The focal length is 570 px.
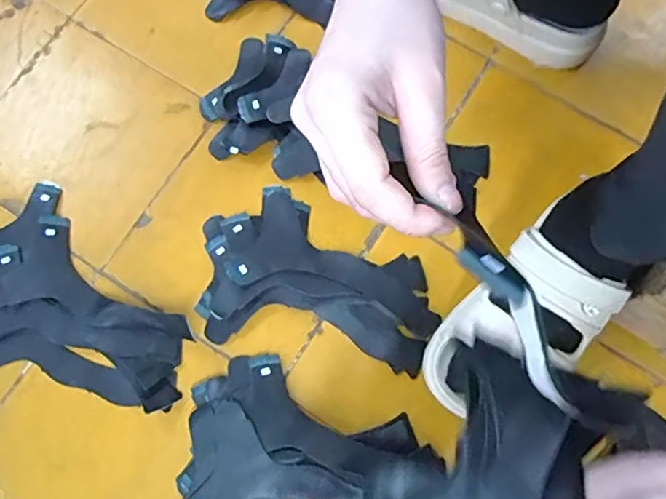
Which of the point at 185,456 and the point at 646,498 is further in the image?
the point at 185,456

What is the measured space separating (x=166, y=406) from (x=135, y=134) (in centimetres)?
26.4

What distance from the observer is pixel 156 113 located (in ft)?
1.84

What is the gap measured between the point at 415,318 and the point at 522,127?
0.23 m

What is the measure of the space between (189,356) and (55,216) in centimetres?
18.9

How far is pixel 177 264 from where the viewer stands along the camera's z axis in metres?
0.53

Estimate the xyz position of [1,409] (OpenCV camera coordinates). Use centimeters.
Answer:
(-29.4, 14.2, 49.6)

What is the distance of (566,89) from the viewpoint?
1.968 feet

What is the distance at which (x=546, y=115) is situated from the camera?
595 mm

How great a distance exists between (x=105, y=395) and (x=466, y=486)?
33.6 cm

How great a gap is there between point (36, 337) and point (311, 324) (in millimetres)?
248

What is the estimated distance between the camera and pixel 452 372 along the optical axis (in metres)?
0.48

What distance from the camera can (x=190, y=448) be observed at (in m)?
0.49

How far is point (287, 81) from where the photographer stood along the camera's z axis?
0.55 meters

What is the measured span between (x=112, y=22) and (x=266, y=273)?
1.050 ft

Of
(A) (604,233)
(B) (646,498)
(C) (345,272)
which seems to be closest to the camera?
(B) (646,498)

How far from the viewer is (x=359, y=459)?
0.48 meters

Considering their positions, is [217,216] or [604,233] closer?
[604,233]

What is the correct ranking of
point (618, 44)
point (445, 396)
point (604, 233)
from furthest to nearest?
point (618, 44) > point (445, 396) > point (604, 233)

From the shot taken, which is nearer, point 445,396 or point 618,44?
point 445,396

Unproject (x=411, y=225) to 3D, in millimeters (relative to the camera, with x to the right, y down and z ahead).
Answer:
(32, -10, 236)

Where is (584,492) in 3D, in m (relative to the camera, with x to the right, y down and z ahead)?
(0.135, 0.131, 0.311)

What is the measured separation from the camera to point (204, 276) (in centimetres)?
52.9
